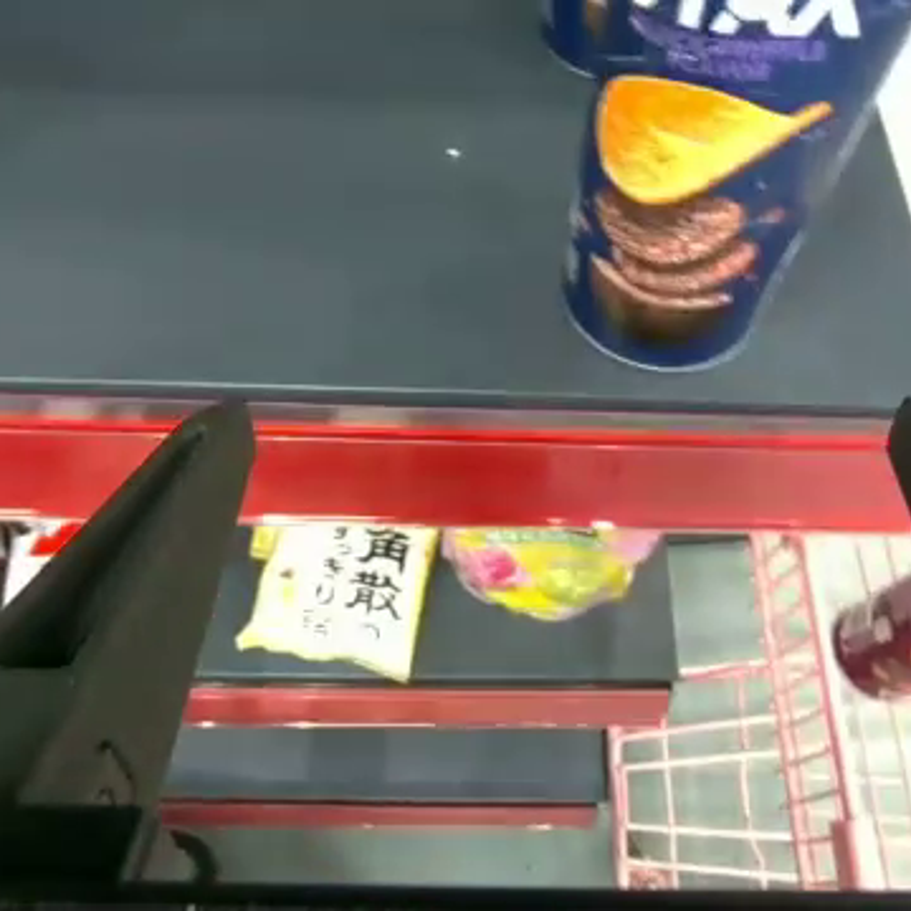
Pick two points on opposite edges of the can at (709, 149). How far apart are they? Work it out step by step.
True size ≈ 6.0 cm
Endpoints: (596, 95), (817, 201)
Size in the image = √((817 - 596)² + (201 - 95)²) = 245 px
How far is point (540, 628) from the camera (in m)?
0.652
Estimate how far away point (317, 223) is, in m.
0.287
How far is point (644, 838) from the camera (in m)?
0.977
